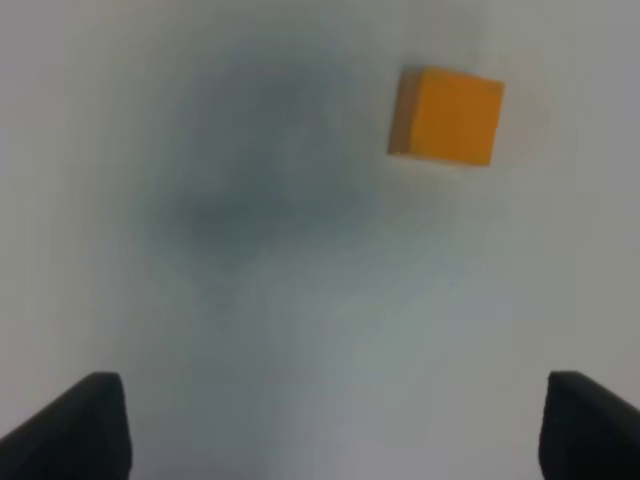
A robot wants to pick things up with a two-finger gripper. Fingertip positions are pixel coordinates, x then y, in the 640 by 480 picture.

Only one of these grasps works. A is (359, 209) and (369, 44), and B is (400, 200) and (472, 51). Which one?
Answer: B

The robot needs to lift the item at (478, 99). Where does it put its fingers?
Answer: [[377, 79], [496, 163]]

